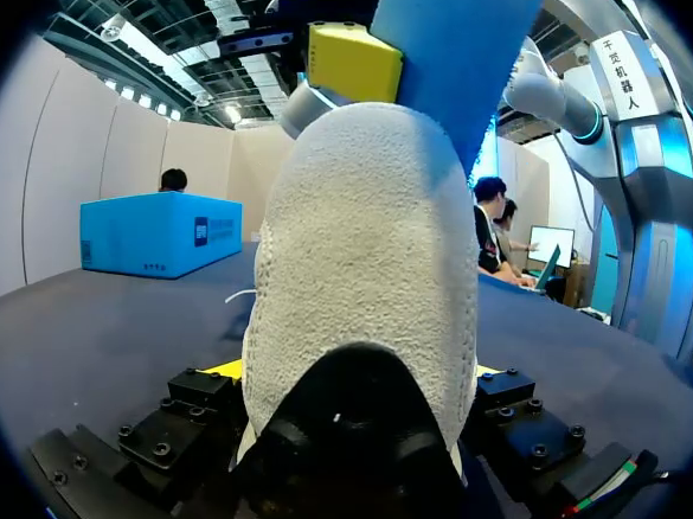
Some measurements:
[request] Say the depth of the point at (236, 168).
[reply] 245.5 centimetres.
[request] What depth does the camera see the point at (536, 378) at?
[reply] Around 13.2 centimetres.
[request] Depth ordering question: the point at (205, 340) in front of the point at (534, 217) relative to the camera? Answer yes or no.
[reply] Yes
[request] Which object lies further away from the lens, the point at (537, 255) or the point at (218, 284)?
[reply] The point at (537, 255) is further away.
[request] Where along the depth axis is the point at (526, 425), counting from the camera?
[reply] Depth: 4.3 centimetres.
